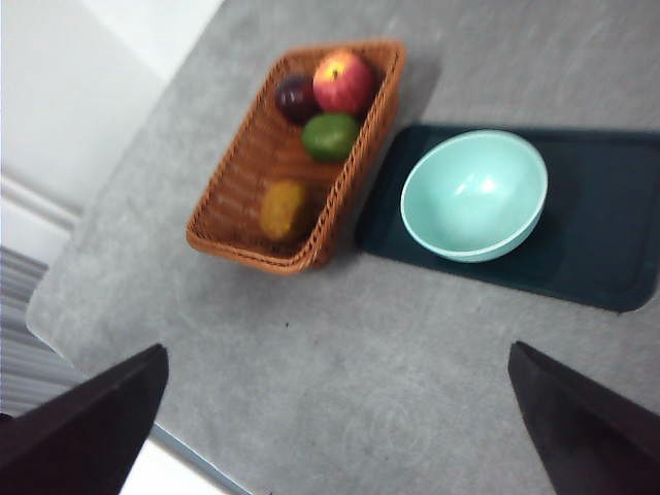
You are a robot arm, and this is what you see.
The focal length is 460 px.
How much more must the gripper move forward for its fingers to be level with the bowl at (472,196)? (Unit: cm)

32.0 centimetres

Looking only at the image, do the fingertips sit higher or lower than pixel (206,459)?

higher

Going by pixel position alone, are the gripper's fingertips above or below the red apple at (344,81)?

below

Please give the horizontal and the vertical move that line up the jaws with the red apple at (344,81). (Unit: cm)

0.7 centimetres to the right, 5.6 centimetres up

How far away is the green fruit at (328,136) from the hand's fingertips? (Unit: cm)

40.4 centimetres

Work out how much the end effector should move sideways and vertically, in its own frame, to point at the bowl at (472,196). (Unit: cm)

12.6 centimetres to the right, 4.2 centimetres down

